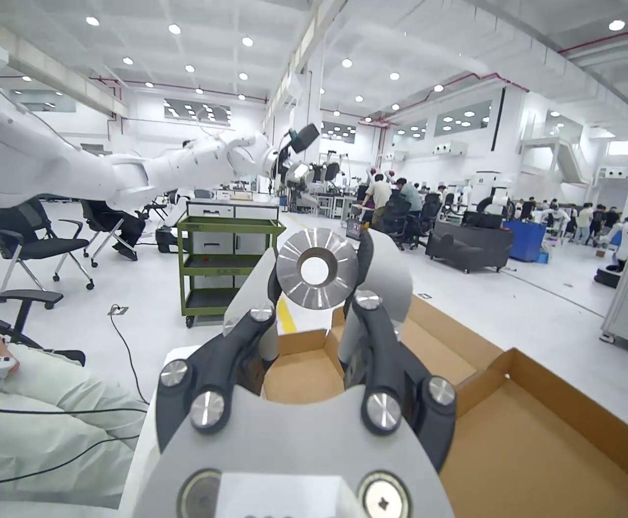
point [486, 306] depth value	2.4 m
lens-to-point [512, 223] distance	3.6 m
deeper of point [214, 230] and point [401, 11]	Point [401, 11]
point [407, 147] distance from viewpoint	6.5 m
